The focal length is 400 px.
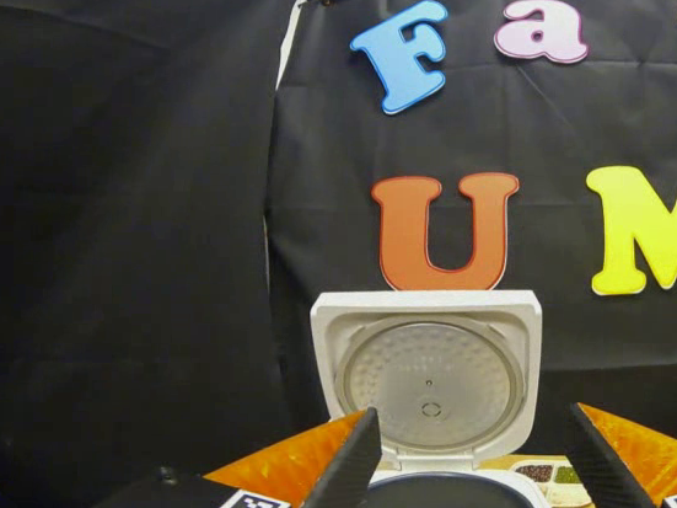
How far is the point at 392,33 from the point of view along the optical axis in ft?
2.965

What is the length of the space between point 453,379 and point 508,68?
0.806 meters

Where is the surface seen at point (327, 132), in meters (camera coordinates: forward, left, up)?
(0.970, 0.044, 0.347)

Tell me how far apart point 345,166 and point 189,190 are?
384mm

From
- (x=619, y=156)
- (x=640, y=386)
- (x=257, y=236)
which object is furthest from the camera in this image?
(x=257, y=236)

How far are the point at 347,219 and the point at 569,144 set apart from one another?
21.57 inches

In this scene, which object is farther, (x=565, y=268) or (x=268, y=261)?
(x=268, y=261)

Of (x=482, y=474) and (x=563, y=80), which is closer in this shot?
(x=482, y=474)

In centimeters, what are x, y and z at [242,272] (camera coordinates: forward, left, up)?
(92.6, 23.4, -4.9)

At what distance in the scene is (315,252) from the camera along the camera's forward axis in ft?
3.102

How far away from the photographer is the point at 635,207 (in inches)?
25.02

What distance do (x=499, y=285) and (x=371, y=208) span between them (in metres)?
0.358

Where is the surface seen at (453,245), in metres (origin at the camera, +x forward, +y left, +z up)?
(0.819, -0.248, 0.021)

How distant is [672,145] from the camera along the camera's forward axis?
588 millimetres

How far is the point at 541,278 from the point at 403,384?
18.94 inches

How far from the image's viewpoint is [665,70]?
1.900ft

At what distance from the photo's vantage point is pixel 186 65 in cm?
78.1

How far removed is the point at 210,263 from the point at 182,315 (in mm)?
146

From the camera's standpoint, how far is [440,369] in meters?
0.395

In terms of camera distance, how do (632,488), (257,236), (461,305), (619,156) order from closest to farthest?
1. (632,488)
2. (461,305)
3. (619,156)
4. (257,236)

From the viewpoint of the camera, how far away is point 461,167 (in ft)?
2.706

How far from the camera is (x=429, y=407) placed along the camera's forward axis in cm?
41.2

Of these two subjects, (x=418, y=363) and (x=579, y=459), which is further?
(x=418, y=363)
